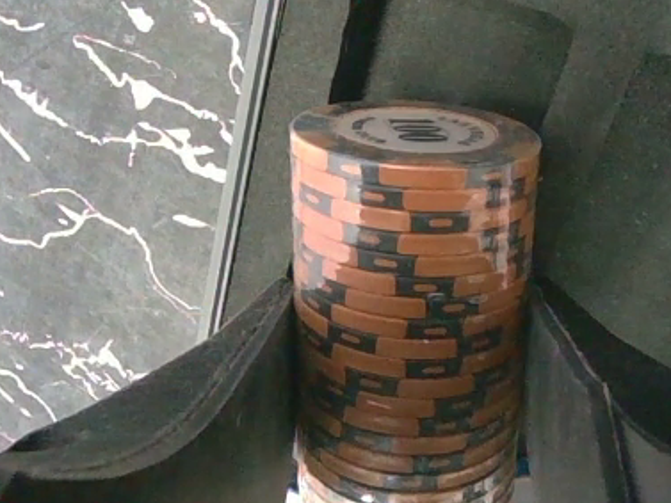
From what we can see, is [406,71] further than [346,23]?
Yes

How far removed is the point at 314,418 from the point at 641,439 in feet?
0.24

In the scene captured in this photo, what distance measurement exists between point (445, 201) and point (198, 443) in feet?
0.17

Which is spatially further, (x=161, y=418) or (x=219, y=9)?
(x=219, y=9)

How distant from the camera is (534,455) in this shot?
0.13 meters

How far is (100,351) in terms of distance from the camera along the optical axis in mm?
273

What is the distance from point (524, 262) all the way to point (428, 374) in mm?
24

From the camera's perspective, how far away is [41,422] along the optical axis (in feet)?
0.98

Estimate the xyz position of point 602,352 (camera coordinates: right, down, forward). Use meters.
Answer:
(0.035, 0.013, 0.099)

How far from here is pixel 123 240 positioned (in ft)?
0.81

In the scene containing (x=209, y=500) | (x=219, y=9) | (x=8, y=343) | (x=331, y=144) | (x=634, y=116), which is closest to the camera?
(x=209, y=500)

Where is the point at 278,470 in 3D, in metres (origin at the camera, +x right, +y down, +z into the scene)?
(-0.008, 0.033, 0.121)

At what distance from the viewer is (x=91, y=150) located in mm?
238

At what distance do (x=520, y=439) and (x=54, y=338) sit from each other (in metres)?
0.19

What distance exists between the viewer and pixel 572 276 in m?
0.16

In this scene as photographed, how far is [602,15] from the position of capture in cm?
12.0

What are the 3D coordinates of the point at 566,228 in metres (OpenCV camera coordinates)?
(0.049, -0.005, 0.157)

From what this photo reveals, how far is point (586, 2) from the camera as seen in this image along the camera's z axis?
12.0cm

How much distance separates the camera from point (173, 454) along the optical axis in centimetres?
7.4

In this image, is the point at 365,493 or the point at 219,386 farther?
the point at 365,493

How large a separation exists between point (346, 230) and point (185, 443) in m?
0.05

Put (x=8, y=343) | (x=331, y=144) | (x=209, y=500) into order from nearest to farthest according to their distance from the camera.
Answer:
(x=209, y=500)
(x=331, y=144)
(x=8, y=343)

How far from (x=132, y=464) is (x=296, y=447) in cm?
7.7
